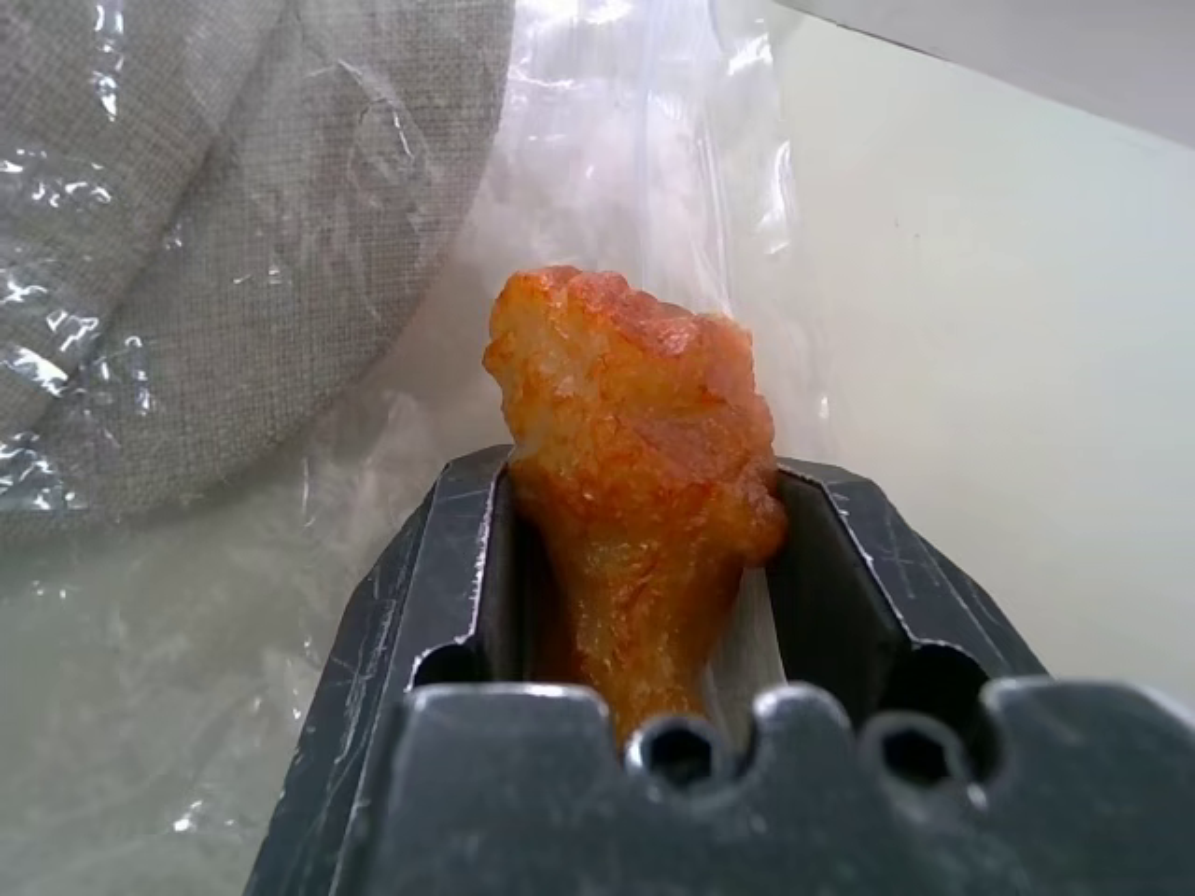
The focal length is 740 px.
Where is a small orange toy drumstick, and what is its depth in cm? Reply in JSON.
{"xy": [626, 409], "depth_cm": 8.2}
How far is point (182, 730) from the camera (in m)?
0.084
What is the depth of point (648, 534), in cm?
7.8
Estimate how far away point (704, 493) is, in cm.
7.8
